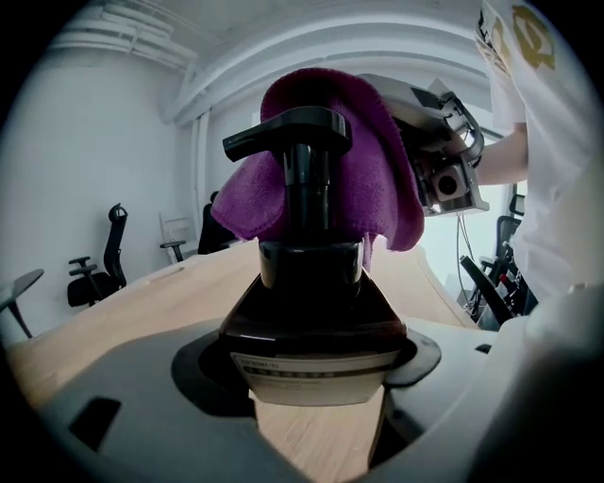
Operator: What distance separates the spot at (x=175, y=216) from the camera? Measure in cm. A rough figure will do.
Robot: 142
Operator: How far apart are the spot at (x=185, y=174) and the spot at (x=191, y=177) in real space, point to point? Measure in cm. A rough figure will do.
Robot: 26
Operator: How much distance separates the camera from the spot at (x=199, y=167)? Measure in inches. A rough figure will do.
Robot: 50
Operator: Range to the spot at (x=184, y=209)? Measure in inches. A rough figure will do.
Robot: 60
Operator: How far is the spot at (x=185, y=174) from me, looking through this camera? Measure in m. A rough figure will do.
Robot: 1.43
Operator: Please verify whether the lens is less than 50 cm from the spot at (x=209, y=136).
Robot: no
